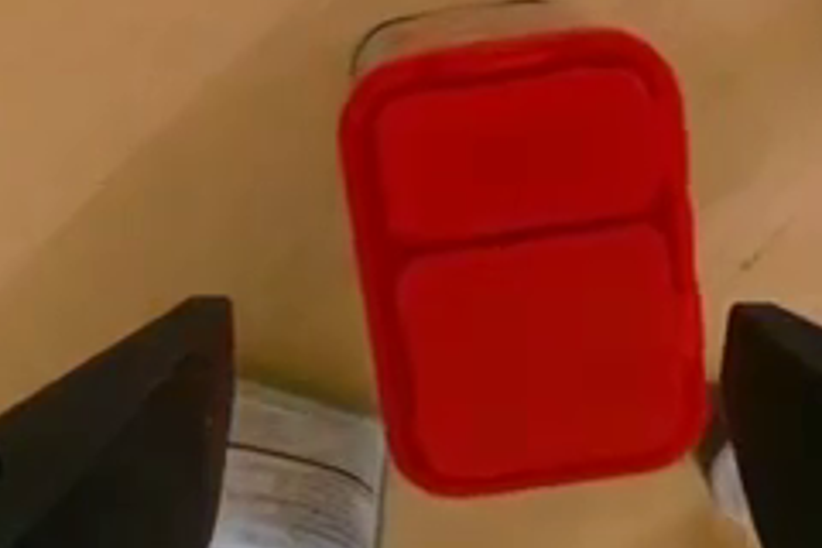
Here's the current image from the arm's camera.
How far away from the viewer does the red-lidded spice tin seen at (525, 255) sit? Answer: 16 centimetres
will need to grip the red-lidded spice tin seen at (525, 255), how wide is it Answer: 5 centimetres
